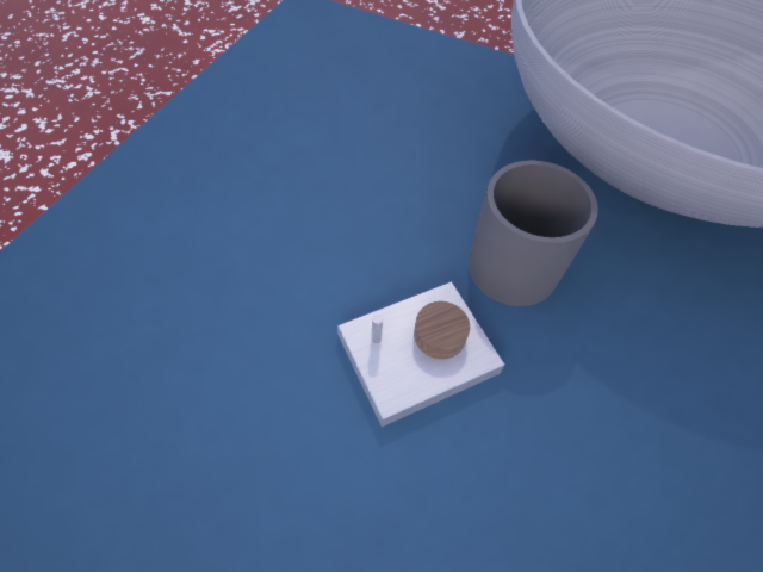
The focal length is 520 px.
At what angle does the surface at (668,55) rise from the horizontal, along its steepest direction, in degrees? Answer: Approx. 36°
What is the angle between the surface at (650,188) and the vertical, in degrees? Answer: Approx. 29°
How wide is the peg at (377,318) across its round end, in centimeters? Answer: Approx. 0.5 cm
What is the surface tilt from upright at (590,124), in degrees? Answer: Approx. 9°
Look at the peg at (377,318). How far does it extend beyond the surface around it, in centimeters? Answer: Approx. 2.0 cm
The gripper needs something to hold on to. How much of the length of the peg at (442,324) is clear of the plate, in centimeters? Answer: Approx. 1.1 cm
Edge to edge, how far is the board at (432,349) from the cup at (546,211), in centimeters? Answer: Approx. 1.6 cm
